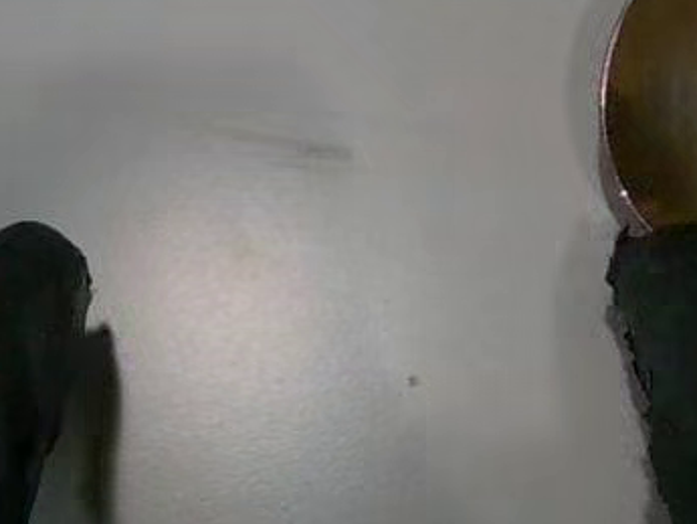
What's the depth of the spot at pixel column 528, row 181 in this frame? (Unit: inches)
about 4.6 inches
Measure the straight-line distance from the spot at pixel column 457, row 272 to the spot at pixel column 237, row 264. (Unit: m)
about 0.030 meters
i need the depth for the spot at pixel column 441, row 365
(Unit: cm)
about 10.7 centimeters
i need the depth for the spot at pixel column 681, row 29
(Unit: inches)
about 4.3 inches
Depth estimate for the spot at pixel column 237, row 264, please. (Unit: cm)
about 11.1 centimeters
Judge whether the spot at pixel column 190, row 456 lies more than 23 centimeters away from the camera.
nope
